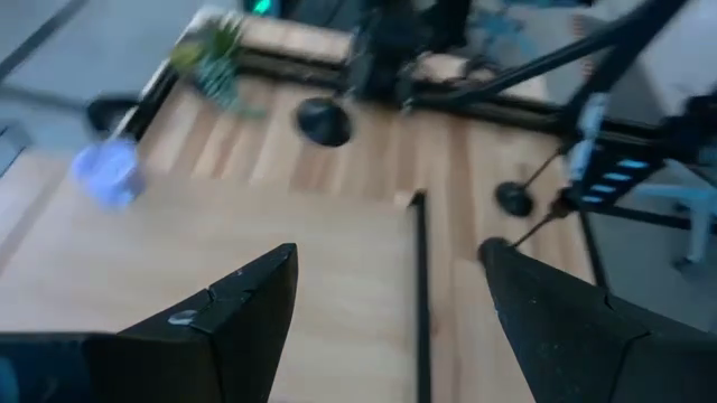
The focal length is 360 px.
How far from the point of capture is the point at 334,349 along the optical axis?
0.304 metres

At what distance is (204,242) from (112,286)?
0.080 meters

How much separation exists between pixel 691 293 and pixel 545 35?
1.932m

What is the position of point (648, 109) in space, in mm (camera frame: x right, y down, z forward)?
(1832, -608, 2285)

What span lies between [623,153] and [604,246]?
1.114m

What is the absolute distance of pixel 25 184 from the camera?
34.2cm

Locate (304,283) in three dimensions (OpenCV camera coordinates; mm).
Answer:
(-51, 72, 331)

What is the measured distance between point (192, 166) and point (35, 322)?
31.2cm

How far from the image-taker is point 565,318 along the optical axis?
7.2 cm

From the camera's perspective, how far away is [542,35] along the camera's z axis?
102.61 inches

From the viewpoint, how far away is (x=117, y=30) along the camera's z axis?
197.3 centimetres

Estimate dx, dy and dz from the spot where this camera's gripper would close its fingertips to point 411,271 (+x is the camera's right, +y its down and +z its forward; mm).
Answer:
(40, 46, 243)

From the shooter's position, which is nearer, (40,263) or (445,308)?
(40,263)

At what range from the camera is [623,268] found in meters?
1.588

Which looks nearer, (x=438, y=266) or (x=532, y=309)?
(x=532, y=309)

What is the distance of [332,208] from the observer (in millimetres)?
379

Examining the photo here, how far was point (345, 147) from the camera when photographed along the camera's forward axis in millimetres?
621

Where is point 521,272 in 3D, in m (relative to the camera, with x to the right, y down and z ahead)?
(0.038, 0.016, 0.086)

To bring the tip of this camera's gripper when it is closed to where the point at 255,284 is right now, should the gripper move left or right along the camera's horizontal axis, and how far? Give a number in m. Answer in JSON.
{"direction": "left", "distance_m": 0.033}

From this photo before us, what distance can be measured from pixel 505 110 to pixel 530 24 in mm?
2448

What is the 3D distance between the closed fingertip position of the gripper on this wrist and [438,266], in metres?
0.433

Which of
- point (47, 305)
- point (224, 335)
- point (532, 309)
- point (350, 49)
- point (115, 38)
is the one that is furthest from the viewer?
point (115, 38)

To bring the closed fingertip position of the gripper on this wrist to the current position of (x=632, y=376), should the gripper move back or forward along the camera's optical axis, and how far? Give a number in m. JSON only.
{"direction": "back", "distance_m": 0.053}

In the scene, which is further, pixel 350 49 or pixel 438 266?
pixel 350 49

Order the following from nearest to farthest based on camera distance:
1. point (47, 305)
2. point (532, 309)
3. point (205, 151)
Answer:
point (532, 309)
point (47, 305)
point (205, 151)

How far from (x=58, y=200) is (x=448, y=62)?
731 millimetres

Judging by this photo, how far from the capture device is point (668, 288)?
1.564 metres
